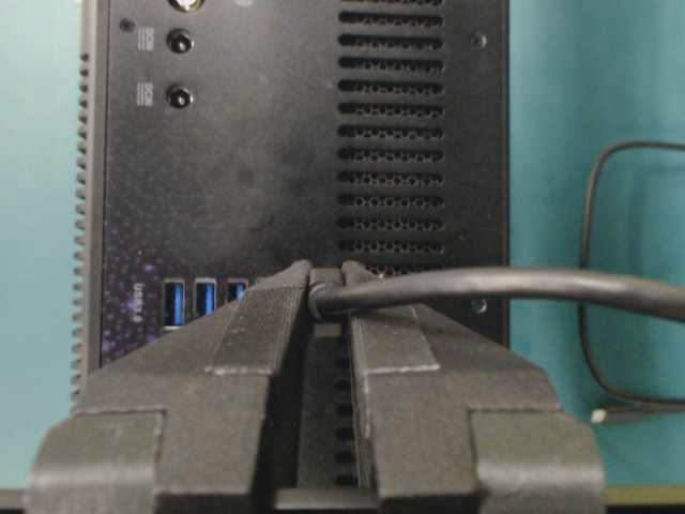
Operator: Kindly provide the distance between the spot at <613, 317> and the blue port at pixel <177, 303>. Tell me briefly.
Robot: roughly 27.2 cm
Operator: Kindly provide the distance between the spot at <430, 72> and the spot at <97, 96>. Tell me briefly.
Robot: roughly 8.2 cm
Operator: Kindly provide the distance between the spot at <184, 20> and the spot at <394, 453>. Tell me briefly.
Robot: roughly 13.0 cm
